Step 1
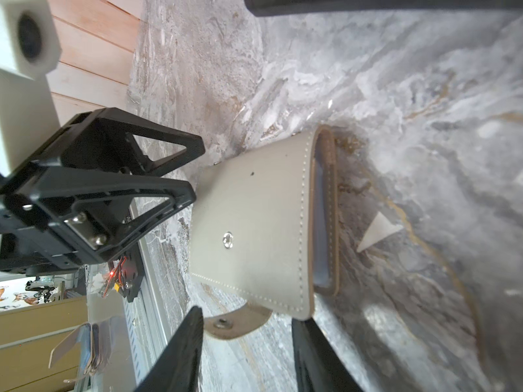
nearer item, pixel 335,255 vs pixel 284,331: Pixel 335,255.
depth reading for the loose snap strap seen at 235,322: 114 mm.
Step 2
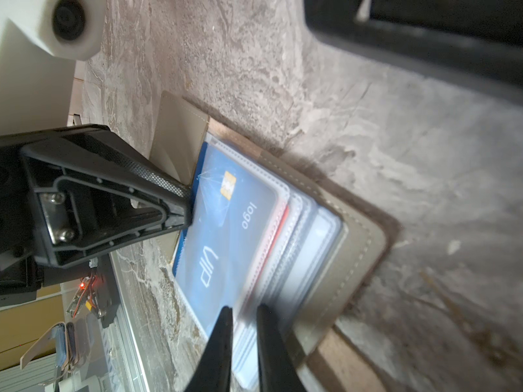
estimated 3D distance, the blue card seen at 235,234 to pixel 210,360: 45 mm.
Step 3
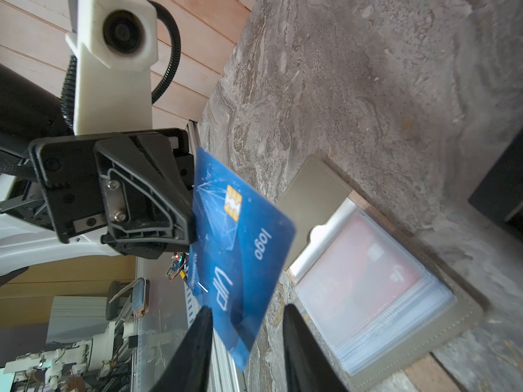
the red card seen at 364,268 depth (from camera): 167 mm.
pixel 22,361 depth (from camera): 649 mm.
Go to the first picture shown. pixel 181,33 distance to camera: 256 mm.
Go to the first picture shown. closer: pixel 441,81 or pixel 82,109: Pixel 441,81.
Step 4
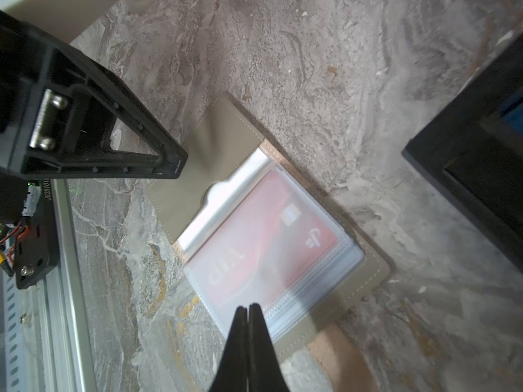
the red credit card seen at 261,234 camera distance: 132 mm.
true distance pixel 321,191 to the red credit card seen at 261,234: 44 mm.
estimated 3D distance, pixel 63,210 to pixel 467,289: 350 mm.
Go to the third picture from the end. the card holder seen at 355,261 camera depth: 75 mm.
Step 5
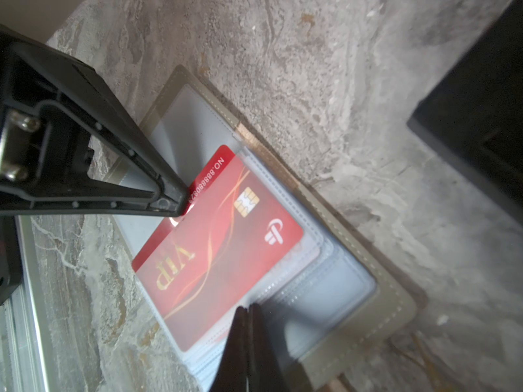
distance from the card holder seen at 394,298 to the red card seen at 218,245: 72 mm.
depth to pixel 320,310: 88 mm.
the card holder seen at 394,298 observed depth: 83 mm.
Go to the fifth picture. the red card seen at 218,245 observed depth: 101 mm.
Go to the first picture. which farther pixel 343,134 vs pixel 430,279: Pixel 343,134.
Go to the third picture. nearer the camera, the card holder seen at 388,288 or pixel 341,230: The card holder seen at 388,288.
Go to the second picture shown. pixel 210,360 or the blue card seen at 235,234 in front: Pixel 210,360.
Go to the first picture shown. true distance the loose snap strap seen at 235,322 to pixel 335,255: 61 mm.
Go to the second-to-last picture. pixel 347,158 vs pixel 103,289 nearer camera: Pixel 347,158.
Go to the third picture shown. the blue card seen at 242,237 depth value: 80 mm.
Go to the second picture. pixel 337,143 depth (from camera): 81 mm.
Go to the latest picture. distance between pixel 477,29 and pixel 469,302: 88 mm.
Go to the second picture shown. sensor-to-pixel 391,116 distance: 71 mm.
